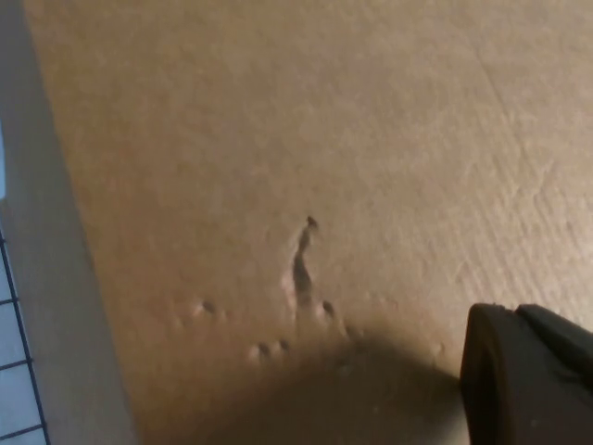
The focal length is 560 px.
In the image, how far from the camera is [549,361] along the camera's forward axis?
92mm

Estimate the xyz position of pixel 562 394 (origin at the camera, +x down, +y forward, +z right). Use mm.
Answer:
(24, 83, 40)

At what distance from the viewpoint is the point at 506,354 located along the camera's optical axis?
0.094 m

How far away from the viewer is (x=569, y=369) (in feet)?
0.296

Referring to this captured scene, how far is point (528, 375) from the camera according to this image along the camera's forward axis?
0.289 feet

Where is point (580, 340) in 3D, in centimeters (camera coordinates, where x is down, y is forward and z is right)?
(1.9, 9.7, 5.0)

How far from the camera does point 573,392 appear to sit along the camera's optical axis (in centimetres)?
8.3

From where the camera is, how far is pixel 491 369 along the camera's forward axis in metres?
0.096

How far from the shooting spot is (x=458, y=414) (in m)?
0.115

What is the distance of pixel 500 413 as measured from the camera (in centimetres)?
8.3

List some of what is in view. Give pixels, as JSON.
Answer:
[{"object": "table", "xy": [10, 307]}]
